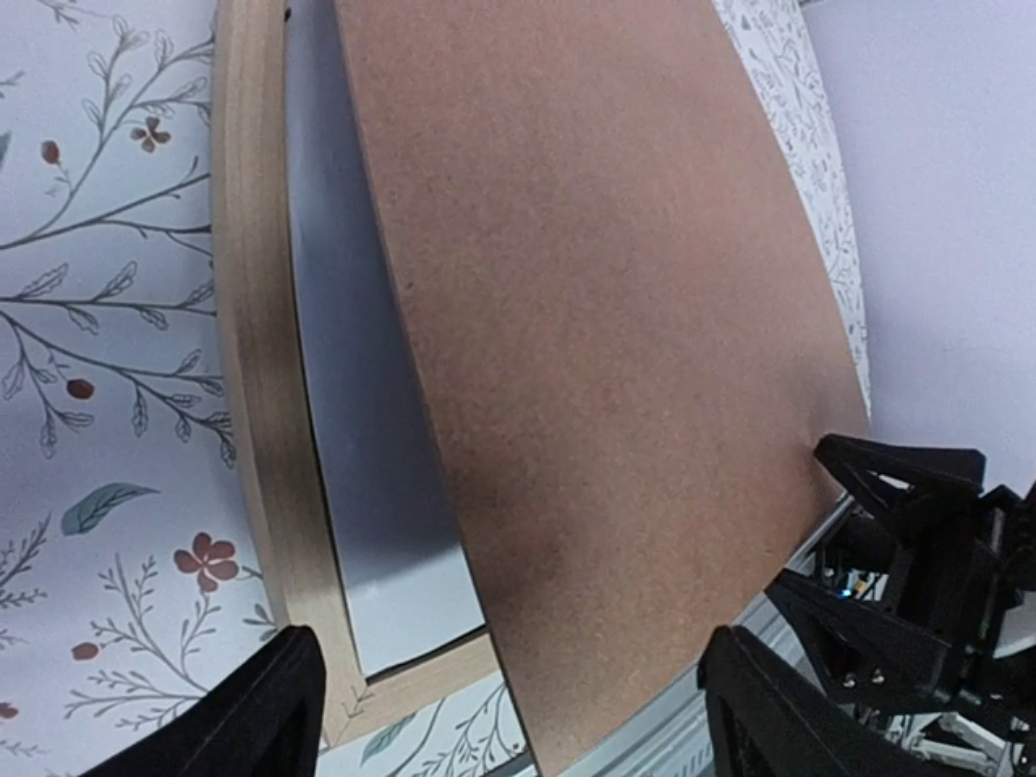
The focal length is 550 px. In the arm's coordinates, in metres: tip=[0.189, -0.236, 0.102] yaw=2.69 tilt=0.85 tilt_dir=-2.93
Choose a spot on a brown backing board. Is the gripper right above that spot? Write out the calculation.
Brown backing board: pixel (632, 352)
Where the gripper would land: (481, 643)
Offset right in the image ~ 0.064 m
Offset up in the image ~ 0.062 m
Image right, in the arm's axes = (cos(yaw), sin(yaw)) = (cos(2.69), sin(2.69)) = (-0.900, 0.436)
Image up, in the arm's axes = (-sin(yaw), cos(yaw)) = (-0.436, -0.900)
Move = offset right * image right + offset up * image up = 0.064 * (-0.900, 0.436) + 0.062 * (-0.436, -0.900) = (-0.085, -0.028) m
Goal = tip + move = (0.189, -0.236) + (-0.085, -0.028) = (0.104, -0.264) m
Distance to move = sqrt((-0.085)**2 + (-0.028)**2) = 0.089 m
Lined up (within 0.02 m)? 0.089 >= 0.02, so no
